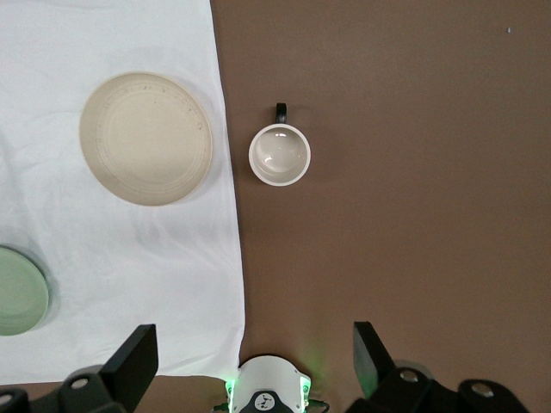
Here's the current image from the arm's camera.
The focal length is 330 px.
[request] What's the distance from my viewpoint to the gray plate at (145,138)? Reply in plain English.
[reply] The camera sees the gray plate at (145,138) at a depth of 58.9 centimetres.
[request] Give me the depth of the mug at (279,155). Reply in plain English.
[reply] Measured from the camera, the mug at (279,155) is 59.6 centimetres away.
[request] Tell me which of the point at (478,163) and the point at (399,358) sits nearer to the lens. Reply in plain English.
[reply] The point at (478,163) and the point at (399,358) differ in depth, and the closer of them is the point at (478,163).
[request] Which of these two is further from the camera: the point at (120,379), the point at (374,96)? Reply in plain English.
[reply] Of the point at (120,379) and the point at (374,96), the one sitting further away is the point at (374,96).
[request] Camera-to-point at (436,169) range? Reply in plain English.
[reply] The point at (436,169) appears at a camera distance of 60.1 centimetres.
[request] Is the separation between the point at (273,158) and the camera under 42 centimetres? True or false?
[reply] False.
